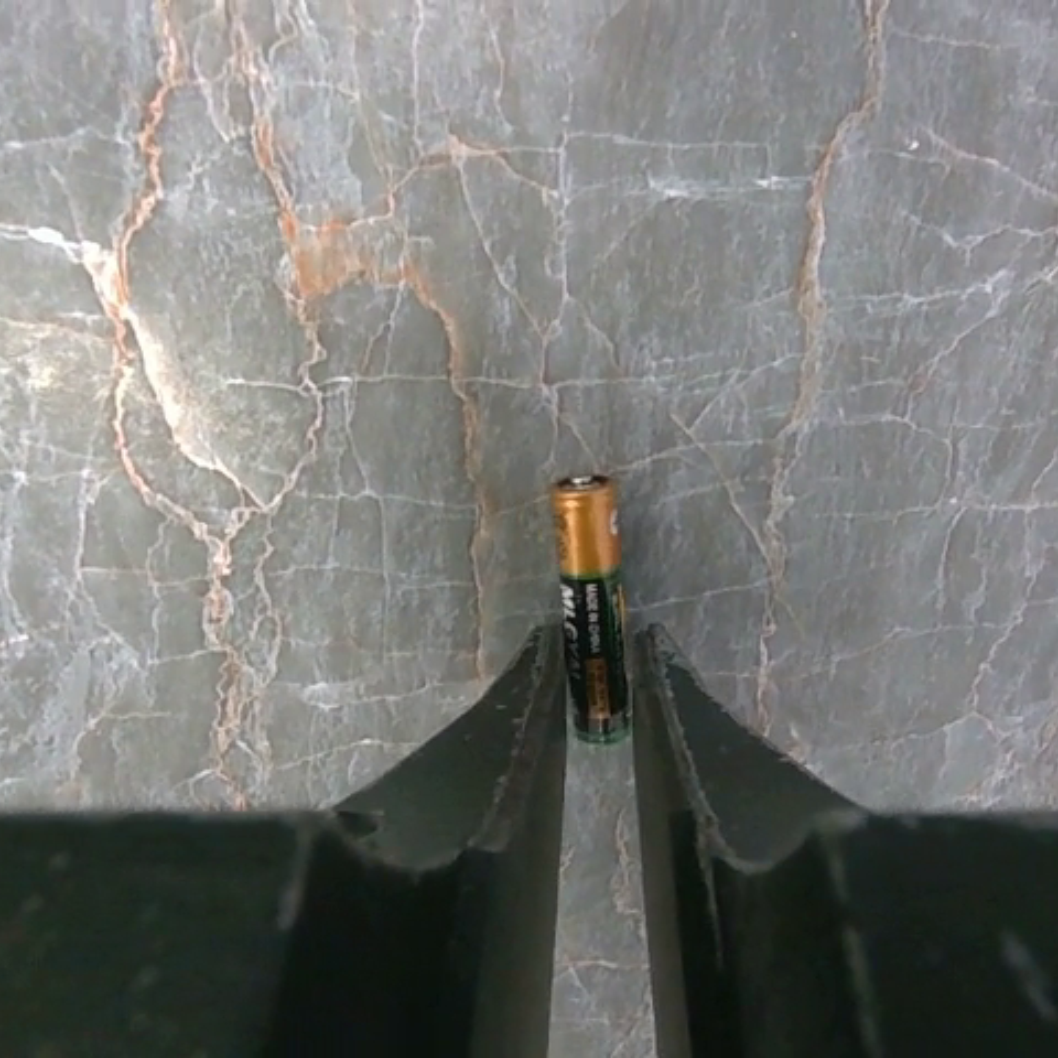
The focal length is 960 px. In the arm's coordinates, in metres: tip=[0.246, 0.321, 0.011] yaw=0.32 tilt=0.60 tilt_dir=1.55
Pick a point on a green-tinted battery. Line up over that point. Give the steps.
Green-tinted battery: pixel (583, 497)
Spot straight below the gripper: (597, 639)
Gap right in the image ≈ -0.003 m
Gap up in the image ≈ 0.024 m
Image right, in the arm's axes = (cos(yaw), sin(yaw)) = (cos(0.32), sin(0.32)) = (0.949, 0.315)
Image up, in the arm's axes = (-sin(yaw), cos(yaw)) = (-0.315, 0.949)
Move = gap right · image right + gap up · image up = -0.003 · (0.949, 0.315) + 0.024 · (-0.315, 0.949) = (-0.010, 0.022) m
Target = tip + move = (0.246, 0.321) + (-0.010, 0.022) = (0.236, 0.343) m
Length of the move = √((-0.010)² + 0.022²) = 0.024 m
Already lined up (within 0.02 m)? 0.024 ≥ 0.02, so no
